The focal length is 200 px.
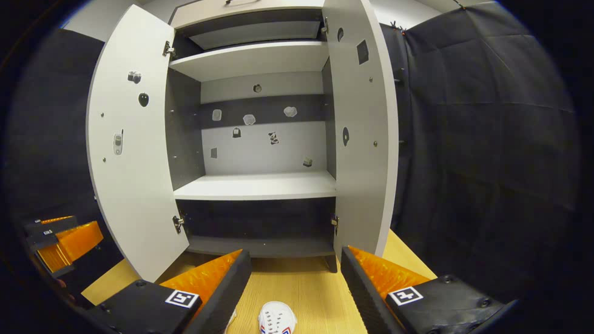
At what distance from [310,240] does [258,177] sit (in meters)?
0.30

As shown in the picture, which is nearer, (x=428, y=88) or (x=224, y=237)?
(x=224, y=237)

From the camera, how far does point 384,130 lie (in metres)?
0.22

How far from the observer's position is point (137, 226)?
300 millimetres

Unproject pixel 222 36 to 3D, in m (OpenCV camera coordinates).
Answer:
(-0.274, -0.557, 0.525)

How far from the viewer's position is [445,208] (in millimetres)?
790

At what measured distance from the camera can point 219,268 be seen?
4.26 inches

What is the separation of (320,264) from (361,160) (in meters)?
0.49

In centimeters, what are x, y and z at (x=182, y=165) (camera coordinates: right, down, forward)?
(-37.8, -0.3, 56.4)

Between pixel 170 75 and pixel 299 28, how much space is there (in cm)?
48.3

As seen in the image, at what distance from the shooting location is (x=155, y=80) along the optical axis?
0.36 m

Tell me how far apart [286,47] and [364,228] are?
0.53 meters

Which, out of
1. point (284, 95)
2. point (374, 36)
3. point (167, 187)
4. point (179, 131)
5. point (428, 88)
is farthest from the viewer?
point (428, 88)

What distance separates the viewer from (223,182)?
61.7 centimetres

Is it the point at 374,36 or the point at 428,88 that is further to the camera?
the point at 428,88

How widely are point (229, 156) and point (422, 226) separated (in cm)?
114.5

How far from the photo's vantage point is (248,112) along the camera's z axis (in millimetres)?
709

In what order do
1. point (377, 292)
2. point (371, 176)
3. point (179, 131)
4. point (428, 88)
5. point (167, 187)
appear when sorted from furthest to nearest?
point (428, 88) > point (179, 131) > point (167, 187) > point (371, 176) > point (377, 292)

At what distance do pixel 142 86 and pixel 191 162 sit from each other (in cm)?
37.2

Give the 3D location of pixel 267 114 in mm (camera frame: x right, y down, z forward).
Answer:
(-111, -230, 714)

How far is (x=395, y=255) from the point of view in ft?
2.04

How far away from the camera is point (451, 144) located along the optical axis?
28.92 inches

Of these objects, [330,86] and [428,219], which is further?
[428,219]
